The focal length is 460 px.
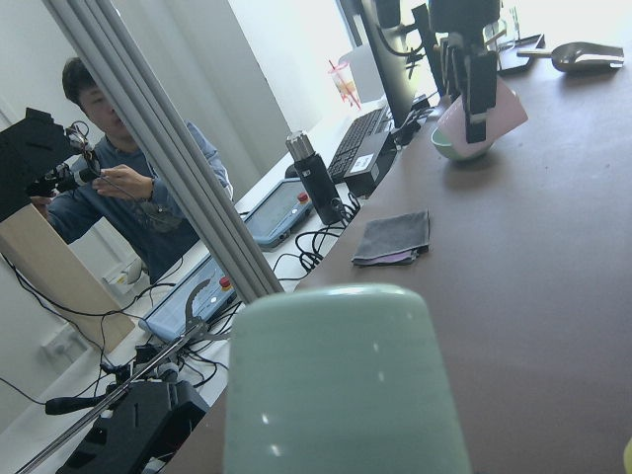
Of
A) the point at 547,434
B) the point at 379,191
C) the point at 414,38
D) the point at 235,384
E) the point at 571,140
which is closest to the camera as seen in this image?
the point at 235,384

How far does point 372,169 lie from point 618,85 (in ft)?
1.833

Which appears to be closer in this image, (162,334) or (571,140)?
(571,140)

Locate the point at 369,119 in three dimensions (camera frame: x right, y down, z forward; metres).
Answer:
(0.182, -0.409, 1.569)

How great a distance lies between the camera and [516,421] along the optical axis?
47.2cm

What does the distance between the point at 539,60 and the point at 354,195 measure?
0.594 m

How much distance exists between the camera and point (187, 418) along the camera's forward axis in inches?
28.11

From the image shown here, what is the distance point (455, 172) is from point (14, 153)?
0.942m

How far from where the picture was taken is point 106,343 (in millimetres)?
1133

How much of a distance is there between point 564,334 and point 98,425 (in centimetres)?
69.4

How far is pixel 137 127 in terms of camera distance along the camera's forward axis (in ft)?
1.911

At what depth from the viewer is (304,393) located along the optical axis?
3.80 inches

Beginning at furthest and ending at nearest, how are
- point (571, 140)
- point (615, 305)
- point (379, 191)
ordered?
point (379, 191) > point (571, 140) > point (615, 305)

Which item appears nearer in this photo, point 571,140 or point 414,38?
point 571,140

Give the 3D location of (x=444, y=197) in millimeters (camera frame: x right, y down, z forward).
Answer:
(243, -81, 871)

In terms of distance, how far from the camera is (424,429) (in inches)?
3.85

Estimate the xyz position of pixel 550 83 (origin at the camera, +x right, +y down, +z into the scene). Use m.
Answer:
(0.542, -0.362, 1.062)

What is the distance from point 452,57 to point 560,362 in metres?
0.358

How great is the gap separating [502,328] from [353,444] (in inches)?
21.01

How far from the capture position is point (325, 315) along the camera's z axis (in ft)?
0.336

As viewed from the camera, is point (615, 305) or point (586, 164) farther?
point (586, 164)

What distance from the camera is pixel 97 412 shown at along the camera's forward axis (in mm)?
901

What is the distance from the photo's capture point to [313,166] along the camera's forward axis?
1.113m
